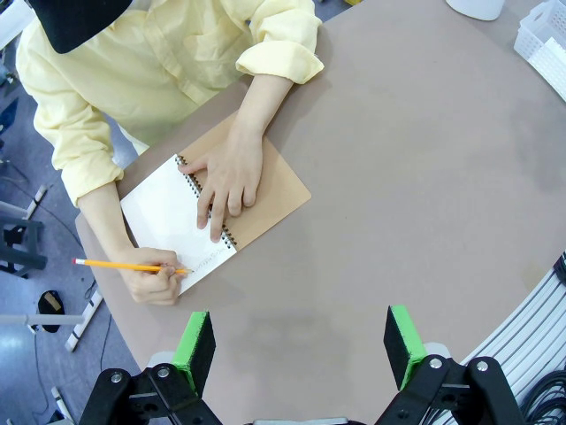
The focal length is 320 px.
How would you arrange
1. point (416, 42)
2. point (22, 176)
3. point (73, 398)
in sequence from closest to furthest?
point (416, 42)
point (73, 398)
point (22, 176)

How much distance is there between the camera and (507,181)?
0.413 meters

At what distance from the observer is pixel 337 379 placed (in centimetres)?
40.8

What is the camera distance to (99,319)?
1470 mm

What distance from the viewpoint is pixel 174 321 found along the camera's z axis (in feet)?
1.559

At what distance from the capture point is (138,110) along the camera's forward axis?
0.564 meters

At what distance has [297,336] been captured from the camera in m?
0.434

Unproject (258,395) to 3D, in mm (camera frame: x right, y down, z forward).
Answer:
(-34, 266, 425)

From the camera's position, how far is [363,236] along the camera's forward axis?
17.52 inches

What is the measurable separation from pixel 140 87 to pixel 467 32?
0.640m

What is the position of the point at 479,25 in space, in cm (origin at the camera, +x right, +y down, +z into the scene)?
(40.1, -38.6, 47.6)

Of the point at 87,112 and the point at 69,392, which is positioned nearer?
the point at 87,112

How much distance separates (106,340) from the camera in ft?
4.719

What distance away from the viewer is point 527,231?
0.390 m

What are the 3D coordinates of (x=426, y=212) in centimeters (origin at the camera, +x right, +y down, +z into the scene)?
(21.0, -0.5, 43.2)

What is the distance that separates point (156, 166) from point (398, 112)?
427 millimetres

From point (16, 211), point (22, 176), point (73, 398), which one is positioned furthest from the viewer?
point (22, 176)

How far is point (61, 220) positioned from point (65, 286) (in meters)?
0.398

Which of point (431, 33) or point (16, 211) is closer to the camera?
point (431, 33)

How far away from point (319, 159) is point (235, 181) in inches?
5.19

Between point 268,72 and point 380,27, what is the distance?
0.255 metres

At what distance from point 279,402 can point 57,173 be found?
6.671ft

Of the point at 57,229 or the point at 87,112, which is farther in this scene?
the point at 57,229
